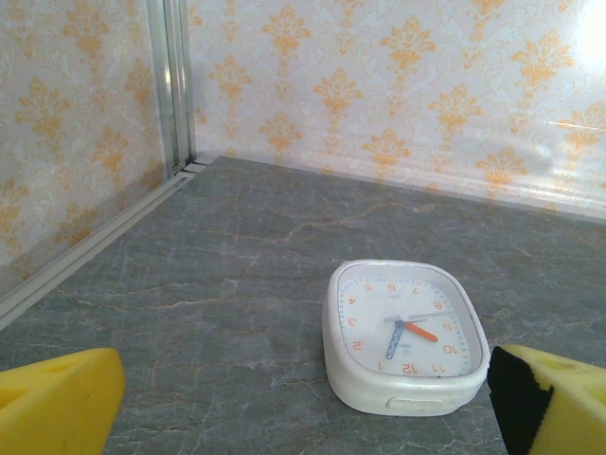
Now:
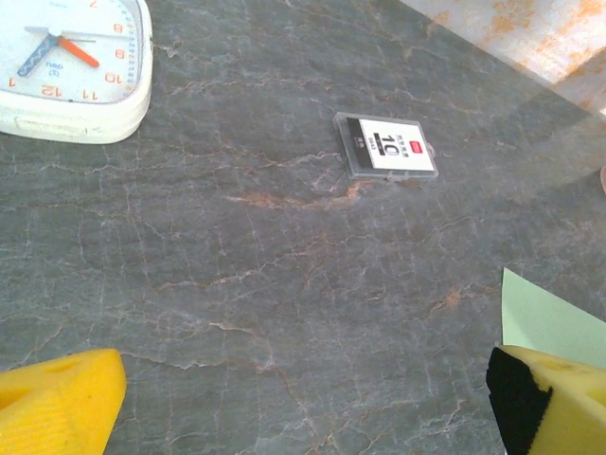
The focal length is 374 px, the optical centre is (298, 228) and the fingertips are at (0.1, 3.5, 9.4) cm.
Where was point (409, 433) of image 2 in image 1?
out of view
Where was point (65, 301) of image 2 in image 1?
out of view
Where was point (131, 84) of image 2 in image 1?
[466, 353]
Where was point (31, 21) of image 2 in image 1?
[383, 313]
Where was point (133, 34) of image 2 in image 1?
[451, 308]
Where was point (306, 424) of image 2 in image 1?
out of view
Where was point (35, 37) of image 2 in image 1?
[390, 324]
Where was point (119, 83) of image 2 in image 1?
[456, 353]
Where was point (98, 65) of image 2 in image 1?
[437, 340]
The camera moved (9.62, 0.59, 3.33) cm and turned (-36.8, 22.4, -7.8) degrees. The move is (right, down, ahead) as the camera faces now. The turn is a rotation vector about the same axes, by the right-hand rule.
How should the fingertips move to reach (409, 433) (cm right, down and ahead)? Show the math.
Same point in image 1: out of view, so can't triangulate
Depth by eye: about 22.9 cm
Right of the camera: about 6.9 cm
Down from the camera: about 12.7 cm
Offset = (right, down, depth) - fingertips = (6.9, 12.7, 22.9) - (0.1, 3.5, 9.4) = (6.8, 9.2, 13.5) cm
Between the fingers? no
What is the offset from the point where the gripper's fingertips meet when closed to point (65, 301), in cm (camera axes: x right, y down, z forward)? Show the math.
Same point in image 1: out of view, so can't triangulate
Depth by eye: about 17.9 cm
Right of the camera: about -11.3 cm
Down from the camera: about 3.6 cm
Offset = (right, down, depth) - fingertips = (-11.3, 3.6, 17.9) - (0.1, 3.5, 9.4) = (-11.4, 0.1, 8.5) cm
Between the fingers? no
